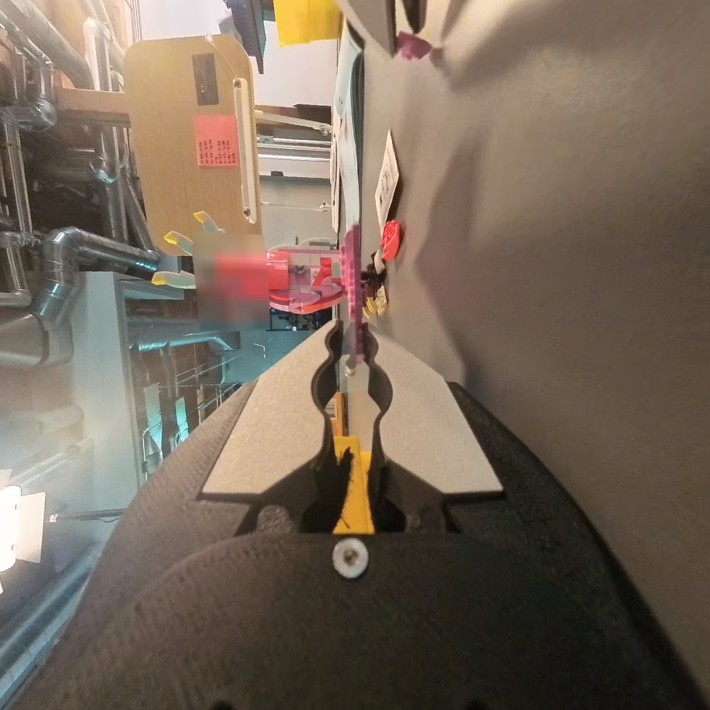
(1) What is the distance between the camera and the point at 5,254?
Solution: 213.9 cm.
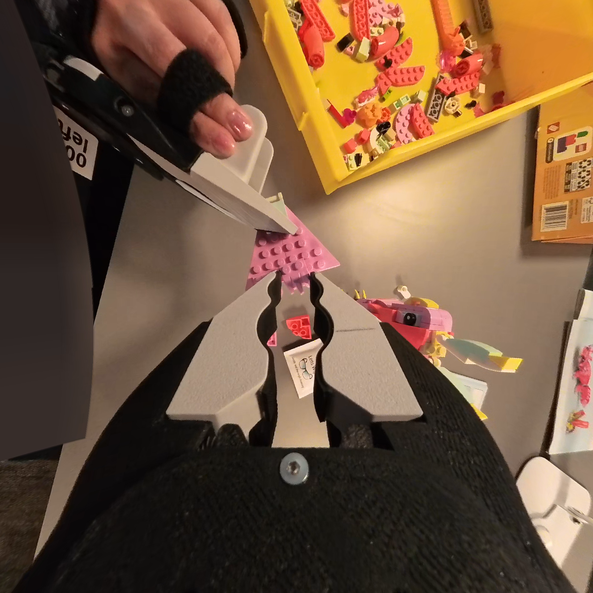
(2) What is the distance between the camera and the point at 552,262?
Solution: 34.0 cm.
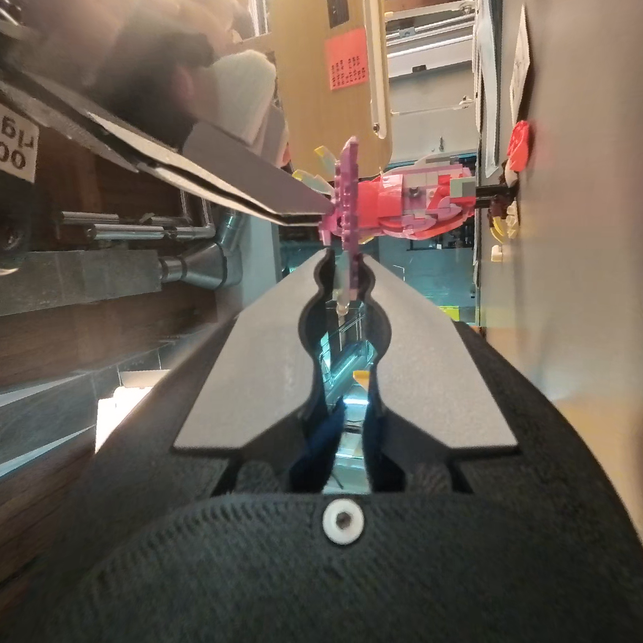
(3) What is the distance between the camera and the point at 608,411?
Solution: 8.2 cm.
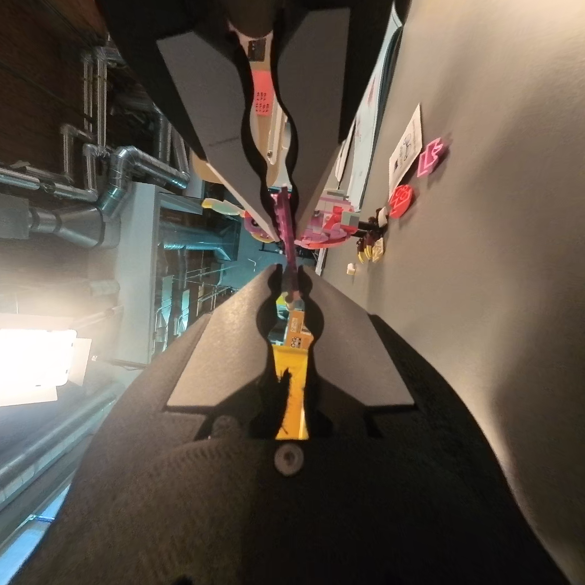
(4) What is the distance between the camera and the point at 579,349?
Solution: 6.4 cm.
